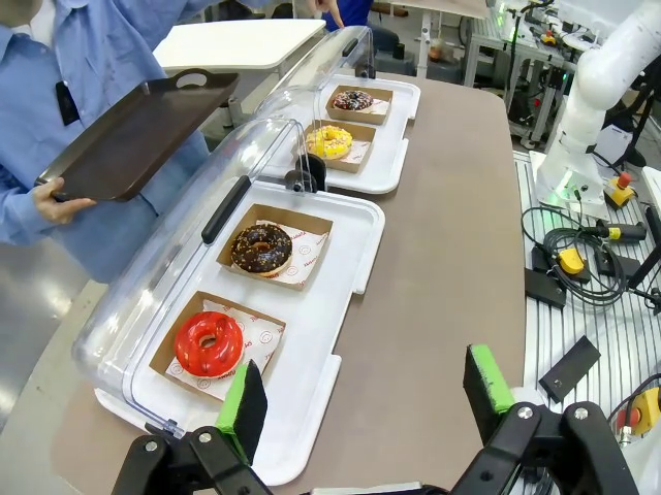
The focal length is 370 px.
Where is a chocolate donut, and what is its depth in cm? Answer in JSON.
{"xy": [262, 246], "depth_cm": 54.7}
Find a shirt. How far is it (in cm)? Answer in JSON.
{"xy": [99, 231], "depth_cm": 53.6}
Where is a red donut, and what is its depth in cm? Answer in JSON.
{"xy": [210, 339], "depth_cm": 45.5}
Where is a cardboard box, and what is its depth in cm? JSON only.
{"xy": [317, 226], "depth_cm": 59.1}
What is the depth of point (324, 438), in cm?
40.6
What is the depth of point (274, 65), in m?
1.096
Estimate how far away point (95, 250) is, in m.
0.550
